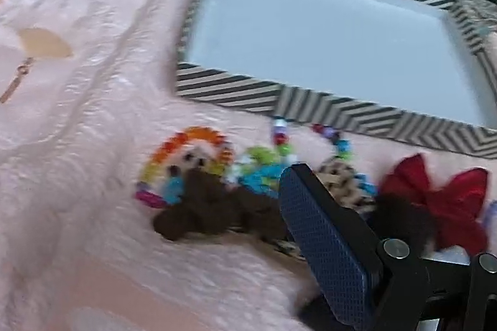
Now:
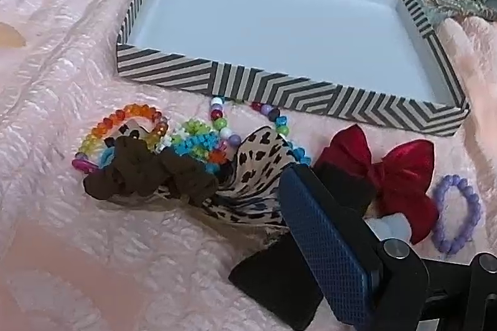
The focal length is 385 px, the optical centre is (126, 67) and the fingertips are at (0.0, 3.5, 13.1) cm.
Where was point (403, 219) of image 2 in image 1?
[460, 252]
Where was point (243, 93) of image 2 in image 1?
[307, 116]
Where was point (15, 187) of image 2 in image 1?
[74, 220]
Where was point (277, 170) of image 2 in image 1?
[347, 204]
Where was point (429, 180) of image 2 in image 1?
[480, 207]
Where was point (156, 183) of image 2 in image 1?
[231, 220]
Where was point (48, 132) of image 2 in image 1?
[107, 159]
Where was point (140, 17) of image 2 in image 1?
[198, 29]
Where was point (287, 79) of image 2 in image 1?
[353, 103]
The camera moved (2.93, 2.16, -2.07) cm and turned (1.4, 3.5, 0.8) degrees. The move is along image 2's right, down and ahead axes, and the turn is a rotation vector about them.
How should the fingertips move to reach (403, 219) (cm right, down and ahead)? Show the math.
In image 1: (460, 252)
Lens distortion: too large to triangulate
Estimated depth ≈ 17.5 cm
Right of the camera ≈ 16.9 cm
Down from the camera ≈ 9.3 cm
Offset = (right, down, depth) - fingertips = (16.9, 9.3, 17.5) - (0.0, 3.5, 13.1) = (16.9, 5.8, 4.4) cm
Between the fingers? no
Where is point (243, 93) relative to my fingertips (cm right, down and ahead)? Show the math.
In image 1: (307, 116)
Lens distortion: too large to triangulate
Estimated depth ≈ 29.8 cm
Right of the camera ≈ 9.4 cm
Down from the camera ≈ 2.1 cm
Offset = (right, down, depth) - fingertips = (9.4, 2.1, 29.8) - (0.0, 3.5, 13.1) = (9.4, -1.4, 16.7) cm
Between the fingers? no
